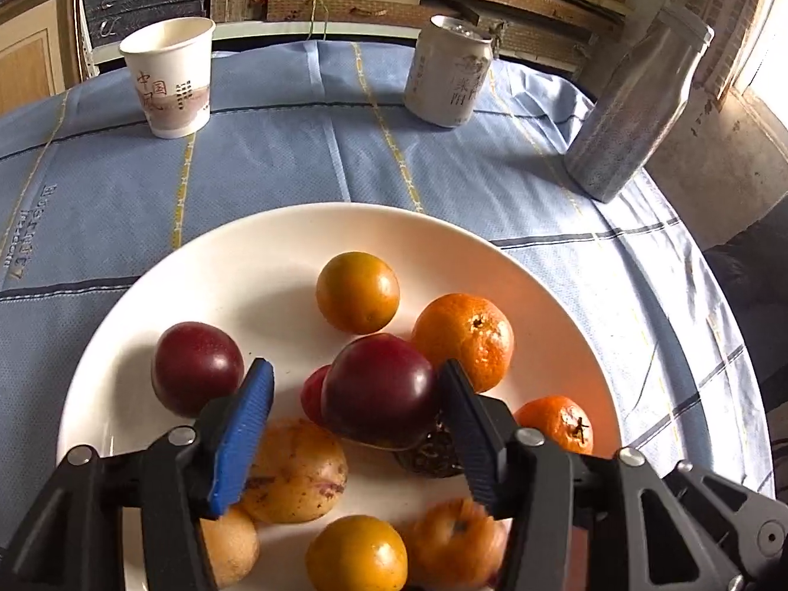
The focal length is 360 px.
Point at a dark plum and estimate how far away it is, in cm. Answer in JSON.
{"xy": [377, 390], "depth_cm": 10.1}
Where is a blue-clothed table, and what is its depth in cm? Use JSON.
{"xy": [64, 171], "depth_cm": 21.6}
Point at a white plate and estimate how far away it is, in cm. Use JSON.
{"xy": [136, 360], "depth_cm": 13.6}
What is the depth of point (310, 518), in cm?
10.8
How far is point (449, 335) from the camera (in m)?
0.14
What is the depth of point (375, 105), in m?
0.30
